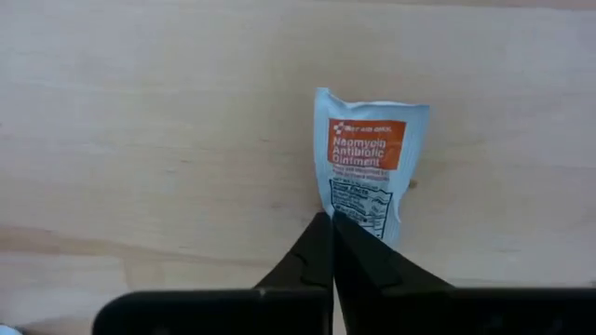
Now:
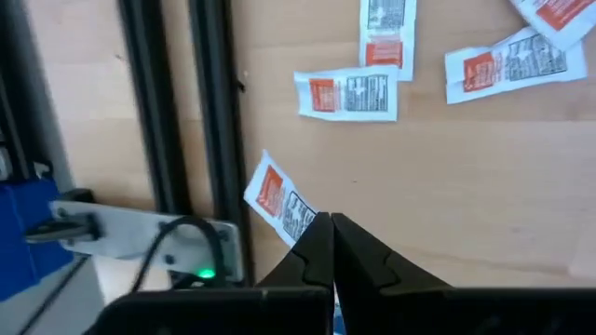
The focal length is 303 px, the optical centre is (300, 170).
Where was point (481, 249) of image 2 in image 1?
[206, 253]
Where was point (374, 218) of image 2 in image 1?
[12, 213]
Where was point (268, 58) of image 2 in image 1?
out of view
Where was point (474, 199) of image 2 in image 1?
[173, 165]
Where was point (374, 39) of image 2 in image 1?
out of view
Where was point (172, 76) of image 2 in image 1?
out of view
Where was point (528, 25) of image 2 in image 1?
out of view
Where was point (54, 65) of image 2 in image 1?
out of view
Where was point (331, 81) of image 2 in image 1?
out of view
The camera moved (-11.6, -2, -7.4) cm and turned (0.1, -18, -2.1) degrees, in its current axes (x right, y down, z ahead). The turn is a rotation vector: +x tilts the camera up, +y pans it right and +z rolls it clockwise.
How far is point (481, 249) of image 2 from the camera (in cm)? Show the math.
Same point in image 1: (206, 253)
Lens distortion: small
With the camera's turn undone = (206, 253) rotated by (-0.1, 18, 2.1) degrees = (301, 248)
Parallax in x = 301 − 481 = -180 px
Pixels from centre = 301 − 300 = 1 px
Depth = (focal length × move right − pixels from centre × move ahead) / parallax = (303 × (-11.6) − 1 × (-7.4)) / (-180) = (-3514.8 − (-7.4)) / (-180) = -3507.4 / (-180) = 19.5 cm
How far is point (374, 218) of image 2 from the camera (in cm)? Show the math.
Same point in image 1: (12, 213)
Lens distortion: small
With the camera's turn undone = (12, 213) rotated by (-0.1, 18, 2.1) degrees = (154, 198)
Parallax in x = 154 − 374 = -220 px
Pixels from centre = 154 − 300 = -146 px
Depth = (focal length × move right − pixels from centre × move ahead) / parallax = (303 × (-11.6) − (-146) × (-7.4)) / (-220) = (-3514.8 − 1080.4) / (-220) = -4595.2 / (-220) = 20.9 cm
